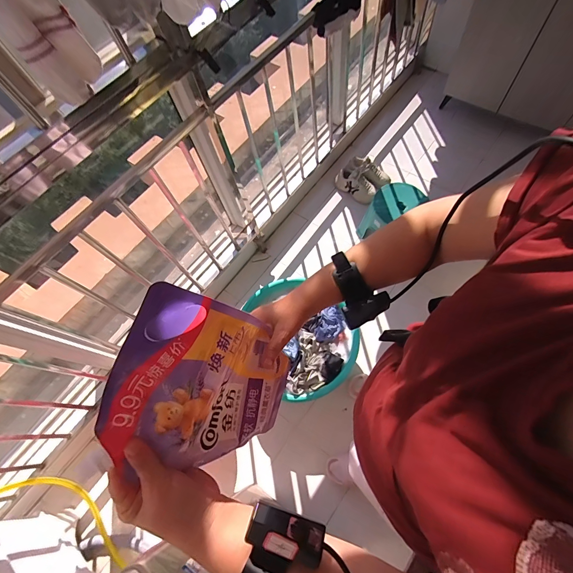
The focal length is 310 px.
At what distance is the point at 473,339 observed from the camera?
0.229 m

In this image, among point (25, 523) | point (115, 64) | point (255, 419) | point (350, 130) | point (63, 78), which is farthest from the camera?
point (350, 130)

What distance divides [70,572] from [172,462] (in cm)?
123.0

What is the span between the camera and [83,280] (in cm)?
161.8

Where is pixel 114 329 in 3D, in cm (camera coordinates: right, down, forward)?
(-92.9, 23.5, 170.1)

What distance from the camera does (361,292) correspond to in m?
0.436

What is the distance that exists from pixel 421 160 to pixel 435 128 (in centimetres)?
19.0

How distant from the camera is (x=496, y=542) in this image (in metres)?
0.182

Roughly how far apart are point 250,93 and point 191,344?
1.971 metres

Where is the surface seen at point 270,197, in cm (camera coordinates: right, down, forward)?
(-8.0, -43.6, 152.4)

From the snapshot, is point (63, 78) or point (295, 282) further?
point (295, 282)

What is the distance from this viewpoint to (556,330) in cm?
19.1

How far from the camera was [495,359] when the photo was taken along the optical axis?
213mm

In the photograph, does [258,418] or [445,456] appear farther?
[258,418]

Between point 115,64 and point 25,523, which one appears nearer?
point 115,64

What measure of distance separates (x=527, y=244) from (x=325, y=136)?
158.7 cm

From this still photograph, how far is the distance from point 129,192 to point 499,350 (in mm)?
2006

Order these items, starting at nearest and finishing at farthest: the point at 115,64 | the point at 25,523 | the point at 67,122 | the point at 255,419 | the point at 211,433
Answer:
the point at 211,433 → the point at 255,419 → the point at 115,64 → the point at 25,523 → the point at 67,122

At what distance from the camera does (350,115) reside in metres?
1.699

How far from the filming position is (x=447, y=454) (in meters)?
0.224

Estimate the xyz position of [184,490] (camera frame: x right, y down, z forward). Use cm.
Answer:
(-9.9, 19.8, 30.2)

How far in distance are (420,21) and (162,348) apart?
222.0 centimetres

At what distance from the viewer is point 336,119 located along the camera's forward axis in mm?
1691
